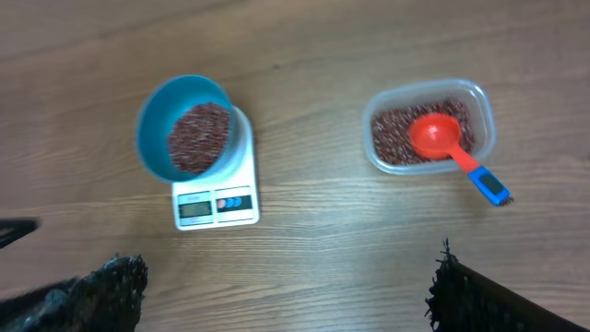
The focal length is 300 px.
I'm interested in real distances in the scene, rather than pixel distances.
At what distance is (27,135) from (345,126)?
71.6 centimetres

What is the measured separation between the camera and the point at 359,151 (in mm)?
481

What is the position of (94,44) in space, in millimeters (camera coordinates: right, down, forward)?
(-448, -271, 670)

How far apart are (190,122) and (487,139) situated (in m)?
0.44

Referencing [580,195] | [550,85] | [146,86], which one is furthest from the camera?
[146,86]

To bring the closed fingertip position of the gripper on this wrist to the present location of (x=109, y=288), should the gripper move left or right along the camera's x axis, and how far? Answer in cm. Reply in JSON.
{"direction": "left", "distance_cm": 4.7}

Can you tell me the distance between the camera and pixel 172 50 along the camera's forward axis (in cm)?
61.1

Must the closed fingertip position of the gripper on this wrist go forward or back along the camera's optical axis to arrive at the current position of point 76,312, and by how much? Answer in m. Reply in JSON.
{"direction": "back", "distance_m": 0.029}

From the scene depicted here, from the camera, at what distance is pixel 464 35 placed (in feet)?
1.54

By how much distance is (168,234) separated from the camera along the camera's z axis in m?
0.54

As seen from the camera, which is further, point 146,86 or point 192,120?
point 146,86

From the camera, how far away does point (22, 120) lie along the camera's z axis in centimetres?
68.7

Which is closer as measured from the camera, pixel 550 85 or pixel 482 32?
pixel 550 85

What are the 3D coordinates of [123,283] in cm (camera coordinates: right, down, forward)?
(-4.7, 3.3, 8.2)

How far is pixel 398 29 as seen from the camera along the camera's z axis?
498 mm

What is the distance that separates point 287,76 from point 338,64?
9.3 centimetres

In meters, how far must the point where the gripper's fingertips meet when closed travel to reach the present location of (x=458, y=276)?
0.05

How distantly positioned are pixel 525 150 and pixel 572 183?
2.72 inches

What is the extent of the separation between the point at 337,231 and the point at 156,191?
34.7 cm

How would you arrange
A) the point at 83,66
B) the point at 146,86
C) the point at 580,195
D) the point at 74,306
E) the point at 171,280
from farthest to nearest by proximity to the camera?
1. the point at 83,66
2. the point at 146,86
3. the point at 171,280
4. the point at 580,195
5. the point at 74,306

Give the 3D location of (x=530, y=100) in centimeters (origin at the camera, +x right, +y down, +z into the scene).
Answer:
(34.6, -9.3, 43.1)

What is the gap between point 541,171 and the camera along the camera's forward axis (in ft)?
1.35

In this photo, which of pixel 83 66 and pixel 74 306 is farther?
pixel 83 66

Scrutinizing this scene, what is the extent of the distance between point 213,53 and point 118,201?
0.34m

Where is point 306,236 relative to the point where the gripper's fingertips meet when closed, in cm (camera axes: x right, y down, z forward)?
(2.3, 8.0, 38.5)

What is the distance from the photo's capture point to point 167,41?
2.027ft

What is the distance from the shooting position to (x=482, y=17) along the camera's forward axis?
46.7 cm
